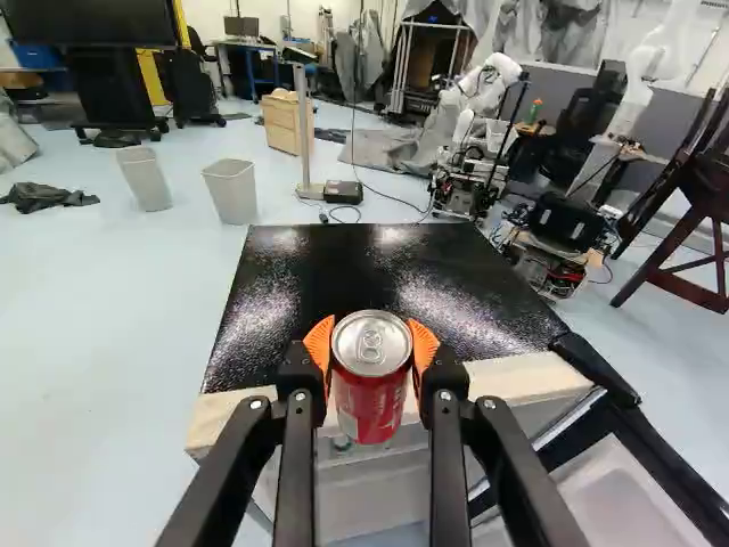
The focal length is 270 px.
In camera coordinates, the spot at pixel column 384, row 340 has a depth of 7.4 in.
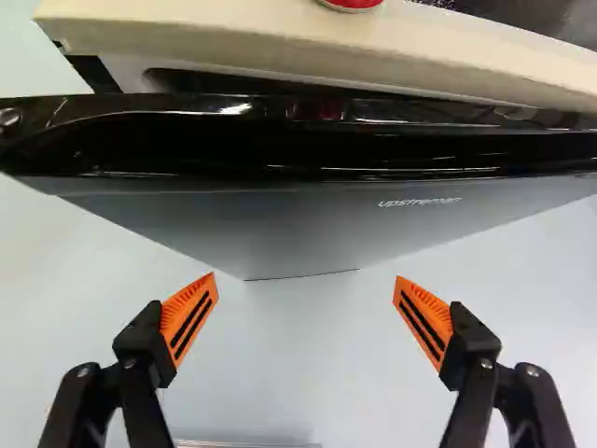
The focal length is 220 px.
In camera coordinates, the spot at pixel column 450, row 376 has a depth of 4.4 in.
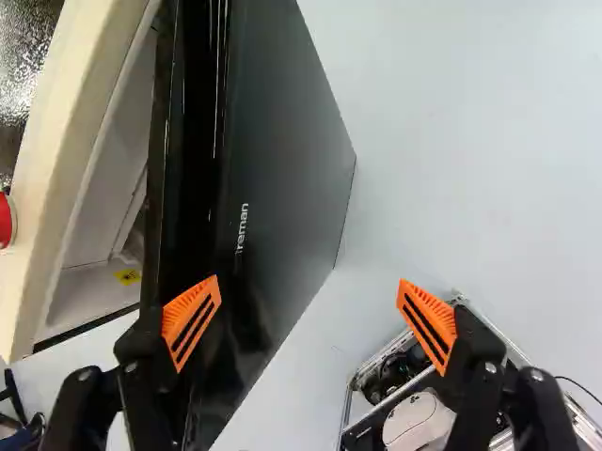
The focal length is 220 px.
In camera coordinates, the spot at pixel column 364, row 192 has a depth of 34.7 in.
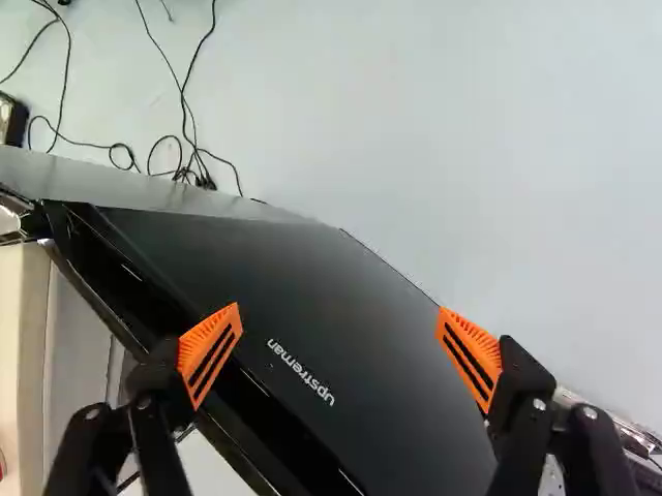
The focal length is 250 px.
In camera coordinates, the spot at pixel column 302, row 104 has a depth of 37.7 in.
